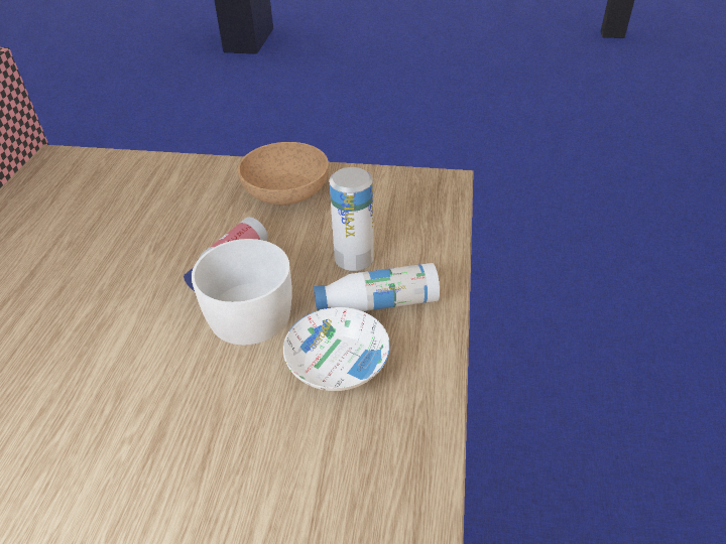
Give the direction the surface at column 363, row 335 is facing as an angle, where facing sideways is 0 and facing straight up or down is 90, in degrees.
46
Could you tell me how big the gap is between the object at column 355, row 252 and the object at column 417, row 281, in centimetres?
3.7
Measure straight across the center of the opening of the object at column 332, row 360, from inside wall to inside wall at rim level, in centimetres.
11.6
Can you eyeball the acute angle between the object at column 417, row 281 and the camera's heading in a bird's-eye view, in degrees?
81
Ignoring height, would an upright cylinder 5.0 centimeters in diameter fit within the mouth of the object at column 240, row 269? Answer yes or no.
yes
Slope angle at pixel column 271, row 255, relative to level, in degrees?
89
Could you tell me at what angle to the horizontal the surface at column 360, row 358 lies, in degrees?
0
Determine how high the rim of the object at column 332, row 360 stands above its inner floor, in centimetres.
2.7
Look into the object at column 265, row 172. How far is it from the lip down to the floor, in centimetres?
4.2
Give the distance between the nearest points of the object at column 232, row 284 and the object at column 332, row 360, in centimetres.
2.5
